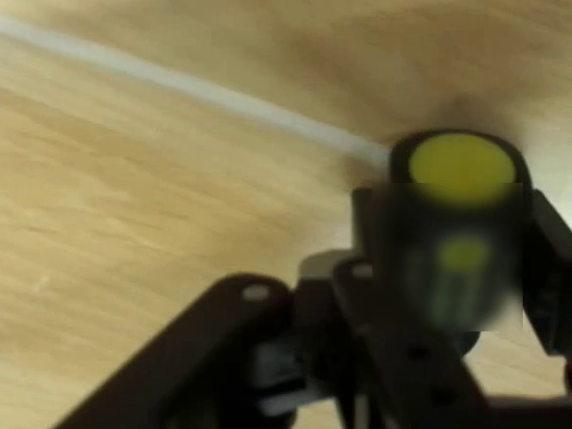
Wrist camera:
Looking at the surface at [560, 173] and the surface at [35, 350], what sits nearer the lens is the surface at [560, 173].
The camera sees the surface at [413, 246] at a depth of 14.8 centimetres.
The surface at [483, 289] sits 15.2 centimetres from the camera.
